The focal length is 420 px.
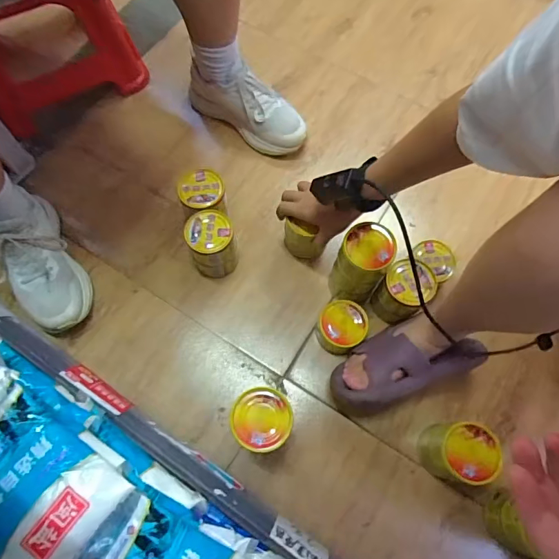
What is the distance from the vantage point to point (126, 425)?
0.477 m

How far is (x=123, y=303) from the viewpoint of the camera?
2.257ft

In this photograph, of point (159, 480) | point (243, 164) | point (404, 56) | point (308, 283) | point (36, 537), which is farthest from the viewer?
point (404, 56)

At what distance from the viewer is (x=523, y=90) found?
24.8 centimetres

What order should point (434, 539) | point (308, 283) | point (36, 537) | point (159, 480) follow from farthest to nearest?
point (308, 283) > point (434, 539) > point (159, 480) > point (36, 537)

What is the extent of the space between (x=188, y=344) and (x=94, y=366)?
0.144m

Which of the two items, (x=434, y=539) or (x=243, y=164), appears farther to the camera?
(x=243, y=164)

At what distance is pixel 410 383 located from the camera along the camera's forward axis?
1.851 feet

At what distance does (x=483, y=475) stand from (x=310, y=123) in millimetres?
651

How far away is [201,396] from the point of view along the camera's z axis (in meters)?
0.632

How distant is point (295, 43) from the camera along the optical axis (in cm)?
90.9

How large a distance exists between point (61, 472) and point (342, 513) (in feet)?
1.241

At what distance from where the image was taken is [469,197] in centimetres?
70.2

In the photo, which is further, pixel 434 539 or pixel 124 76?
pixel 124 76

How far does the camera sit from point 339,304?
0.631 m

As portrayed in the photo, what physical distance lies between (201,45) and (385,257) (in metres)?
0.450

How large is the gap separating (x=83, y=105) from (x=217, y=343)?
21.97 inches

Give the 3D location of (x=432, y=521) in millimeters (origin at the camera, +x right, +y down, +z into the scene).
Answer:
(205, 325, 564)

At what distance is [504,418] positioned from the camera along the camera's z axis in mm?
614

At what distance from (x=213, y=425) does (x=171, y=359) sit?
0.122 meters

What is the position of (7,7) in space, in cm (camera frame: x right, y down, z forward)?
(-42.9, -42.8, 66.1)

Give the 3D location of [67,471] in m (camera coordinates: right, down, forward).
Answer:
(-0.180, 0.164, 0.358)

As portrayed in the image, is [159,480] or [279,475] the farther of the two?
[279,475]
